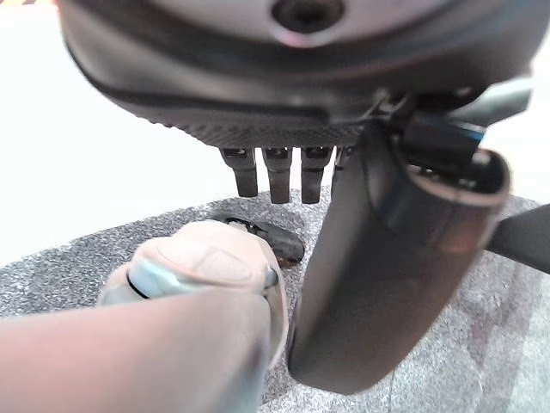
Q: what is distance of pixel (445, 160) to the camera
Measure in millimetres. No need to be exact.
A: 57 mm
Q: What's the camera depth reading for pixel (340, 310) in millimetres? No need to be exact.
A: 73 mm
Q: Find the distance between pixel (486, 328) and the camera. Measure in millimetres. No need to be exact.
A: 572 mm
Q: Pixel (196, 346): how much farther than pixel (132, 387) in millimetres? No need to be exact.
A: 23 mm
